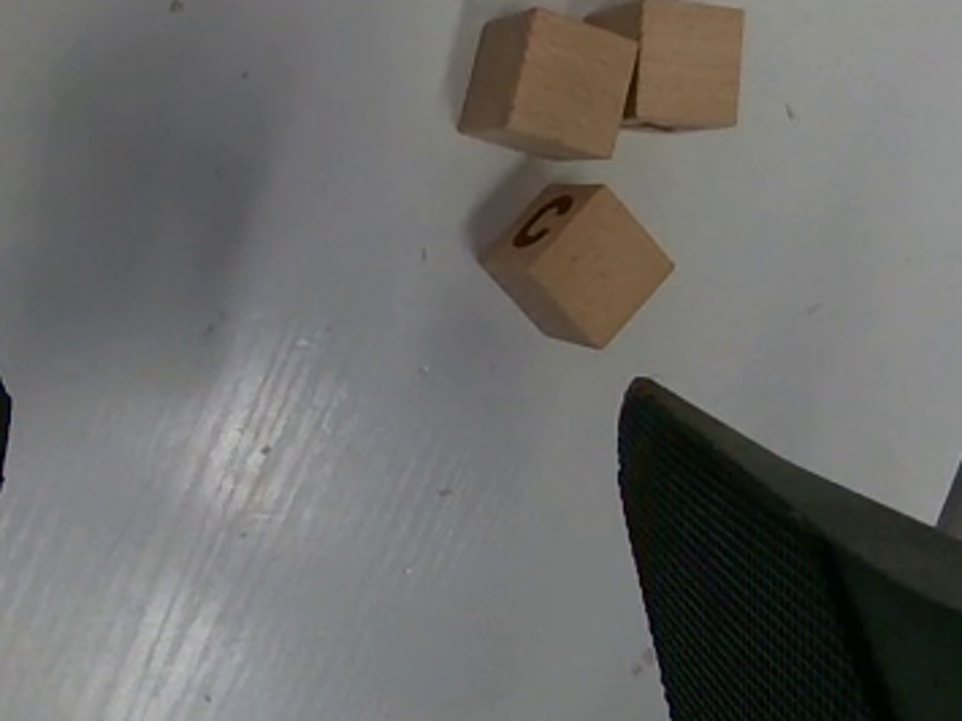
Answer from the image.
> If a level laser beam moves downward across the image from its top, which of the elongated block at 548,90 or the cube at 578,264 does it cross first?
The elongated block.
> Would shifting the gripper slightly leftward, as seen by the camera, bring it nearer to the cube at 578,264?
No.
